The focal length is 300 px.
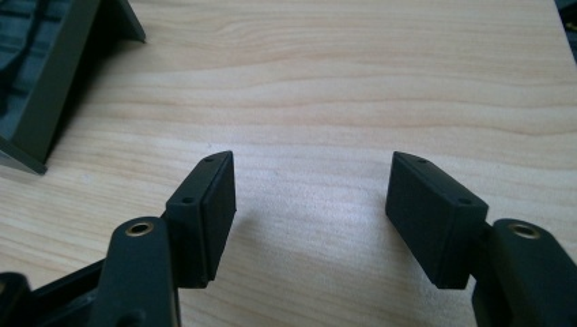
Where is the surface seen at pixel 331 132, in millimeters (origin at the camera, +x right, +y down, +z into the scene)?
(19, -13, 128)

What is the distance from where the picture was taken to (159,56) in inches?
6.47

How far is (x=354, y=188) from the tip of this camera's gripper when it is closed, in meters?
0.017

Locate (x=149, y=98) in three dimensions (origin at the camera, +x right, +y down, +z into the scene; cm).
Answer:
(-7.0, -3.2, 14.8)

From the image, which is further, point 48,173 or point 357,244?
point 48,173

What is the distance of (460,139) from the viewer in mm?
120

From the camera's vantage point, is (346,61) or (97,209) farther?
(346,61)

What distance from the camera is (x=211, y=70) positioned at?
0.154m

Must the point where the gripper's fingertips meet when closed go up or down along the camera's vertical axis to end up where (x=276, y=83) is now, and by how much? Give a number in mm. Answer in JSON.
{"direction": "up", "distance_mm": 45}

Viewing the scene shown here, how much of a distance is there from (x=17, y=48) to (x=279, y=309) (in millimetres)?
151

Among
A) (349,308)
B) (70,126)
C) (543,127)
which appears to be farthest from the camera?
(70,126)

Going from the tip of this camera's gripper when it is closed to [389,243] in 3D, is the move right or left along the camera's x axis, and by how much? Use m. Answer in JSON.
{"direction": "right", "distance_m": 0.026}

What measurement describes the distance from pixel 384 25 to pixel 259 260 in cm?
13.8

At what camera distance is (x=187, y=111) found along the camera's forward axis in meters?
0.142

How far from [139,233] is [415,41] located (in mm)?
153

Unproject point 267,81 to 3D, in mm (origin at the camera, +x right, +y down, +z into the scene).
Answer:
(-10, -41, 147)

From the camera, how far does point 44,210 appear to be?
0.121 m

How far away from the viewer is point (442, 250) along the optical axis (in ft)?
0.219

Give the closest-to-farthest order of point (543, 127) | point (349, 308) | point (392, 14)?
point (349, 308)
point (543, 127)
point (392, 14)

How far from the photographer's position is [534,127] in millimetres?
119

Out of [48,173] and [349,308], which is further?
[48,173]

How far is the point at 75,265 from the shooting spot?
0.108 m

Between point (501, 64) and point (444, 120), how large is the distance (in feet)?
0.151

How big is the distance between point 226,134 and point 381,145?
0.220 ft

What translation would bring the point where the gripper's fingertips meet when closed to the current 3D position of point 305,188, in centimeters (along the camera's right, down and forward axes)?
(-0.2, 0.3, 0.3)

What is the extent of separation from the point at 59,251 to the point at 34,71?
2.98 inches

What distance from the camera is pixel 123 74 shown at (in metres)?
0.160
